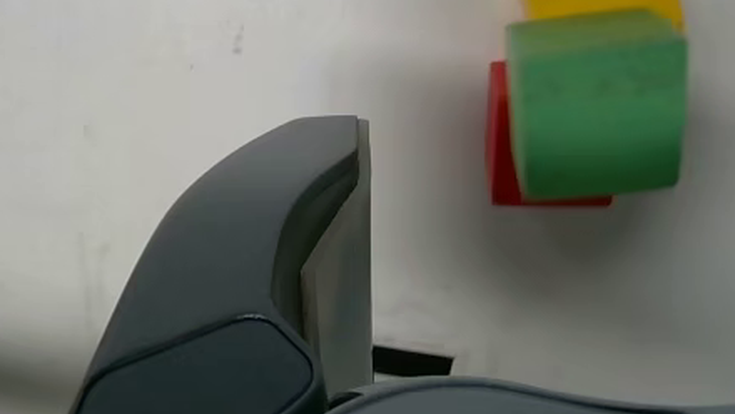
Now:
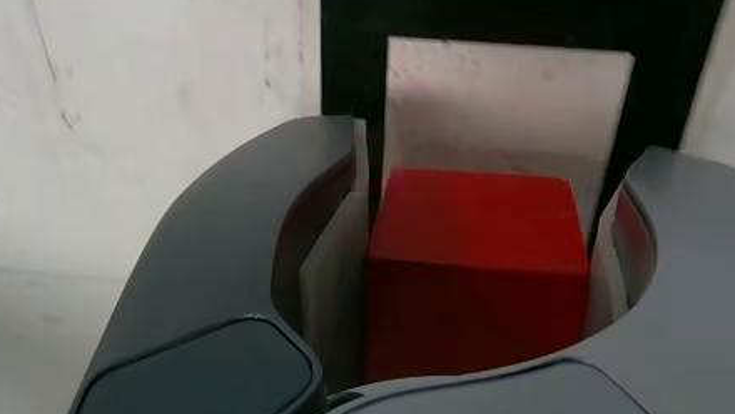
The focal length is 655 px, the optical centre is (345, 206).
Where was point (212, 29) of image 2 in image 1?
hidden
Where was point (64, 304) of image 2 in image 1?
out of view
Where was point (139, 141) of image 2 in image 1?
hidden
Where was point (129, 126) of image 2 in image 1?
hidden
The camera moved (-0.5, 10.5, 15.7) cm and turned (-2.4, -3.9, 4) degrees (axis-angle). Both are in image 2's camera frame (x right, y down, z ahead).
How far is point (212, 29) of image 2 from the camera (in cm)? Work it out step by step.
In image 1: hidden, so can't triangulate
Estimated depth ≈ 17.3 cm
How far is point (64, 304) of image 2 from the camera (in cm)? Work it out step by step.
In image 1: out of view, so can't triangulate
Estimated depth ≈ 23.6 cm
